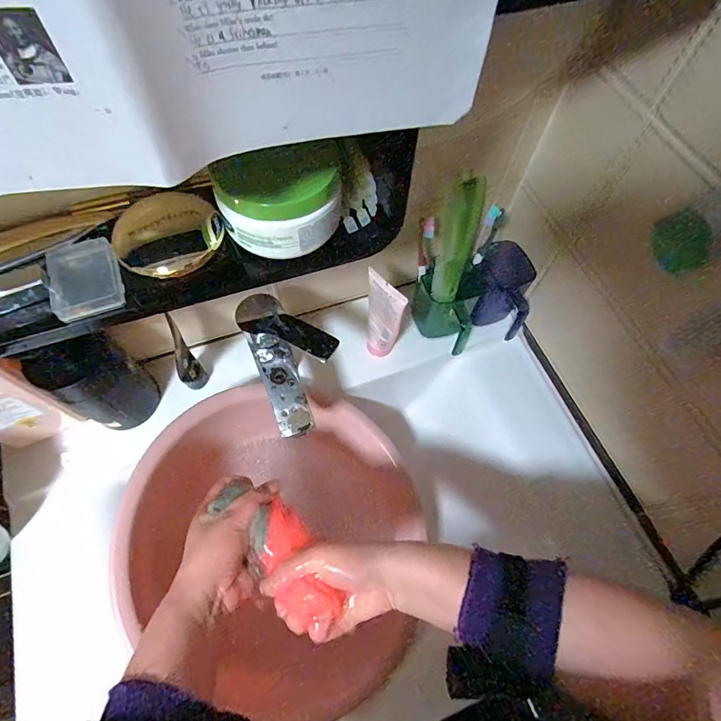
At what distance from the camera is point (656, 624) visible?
0.936ft

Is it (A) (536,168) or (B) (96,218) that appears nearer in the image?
(B) (96,218)

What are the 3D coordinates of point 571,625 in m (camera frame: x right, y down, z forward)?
(0.152, 0.192, 0.310)

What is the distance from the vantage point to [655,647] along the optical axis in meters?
0.281

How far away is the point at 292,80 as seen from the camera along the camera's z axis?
6.99 inches

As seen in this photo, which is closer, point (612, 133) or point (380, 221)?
point (380, 221)

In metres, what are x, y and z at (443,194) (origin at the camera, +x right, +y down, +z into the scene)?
(0.097, -0.197, 0.508)

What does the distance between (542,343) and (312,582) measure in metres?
0.432

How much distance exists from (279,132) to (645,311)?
1.281 ft

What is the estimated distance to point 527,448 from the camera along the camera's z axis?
1.862 feet

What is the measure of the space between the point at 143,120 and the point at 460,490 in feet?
1.937

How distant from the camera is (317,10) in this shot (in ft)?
0.521

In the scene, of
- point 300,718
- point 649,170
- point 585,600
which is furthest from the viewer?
point 300,718

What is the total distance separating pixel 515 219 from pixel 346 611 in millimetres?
509

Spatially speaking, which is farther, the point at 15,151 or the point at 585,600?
the point at 585,600

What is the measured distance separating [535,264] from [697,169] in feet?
0.778

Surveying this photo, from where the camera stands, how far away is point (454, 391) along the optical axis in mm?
645

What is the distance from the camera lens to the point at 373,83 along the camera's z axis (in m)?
0.189

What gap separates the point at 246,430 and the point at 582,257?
0.477 metres

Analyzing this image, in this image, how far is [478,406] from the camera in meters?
0.619

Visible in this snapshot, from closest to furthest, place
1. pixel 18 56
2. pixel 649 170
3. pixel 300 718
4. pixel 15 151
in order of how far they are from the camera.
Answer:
pixel 18 56, pixel 15 151, pixel 649 170, pixel 300 718

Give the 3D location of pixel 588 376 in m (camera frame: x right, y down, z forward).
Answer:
(0.282, 0.020, 0.531)

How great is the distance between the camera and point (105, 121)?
0.159m
